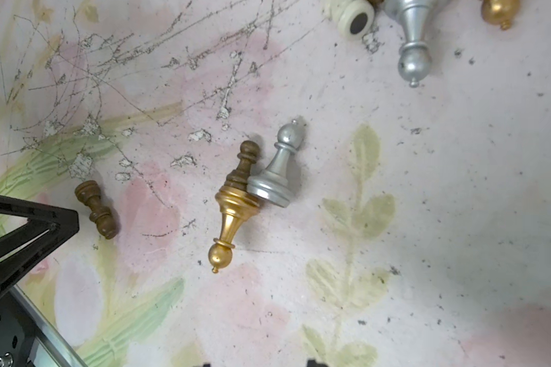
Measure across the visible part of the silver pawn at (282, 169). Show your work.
Real size ≈ 3.8 cm
Edges: (264, 198), (303, 136)
Size in the image = √((303 - 264)² + (198 - 136)²) = 73 px
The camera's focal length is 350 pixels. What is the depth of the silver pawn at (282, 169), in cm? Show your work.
Distance from the camera = focal length · real size / size in the image = 350 · 3.8 / 73 = 18.2 cm
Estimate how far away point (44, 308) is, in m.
0.294
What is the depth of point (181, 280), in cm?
22.4
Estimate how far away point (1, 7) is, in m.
0.339
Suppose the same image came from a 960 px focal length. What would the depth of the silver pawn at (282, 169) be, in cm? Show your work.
Distance from the camera = focal length · real size / size in the image = 960 · 3.8 / 73 = 50.0 cm
